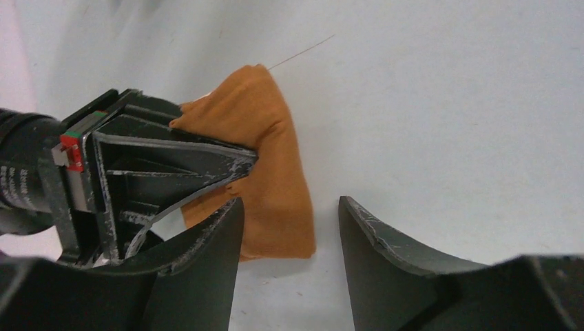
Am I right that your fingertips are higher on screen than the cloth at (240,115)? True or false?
false
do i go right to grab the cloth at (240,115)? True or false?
false
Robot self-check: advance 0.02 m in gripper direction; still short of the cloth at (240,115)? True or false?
true
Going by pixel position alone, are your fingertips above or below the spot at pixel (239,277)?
above
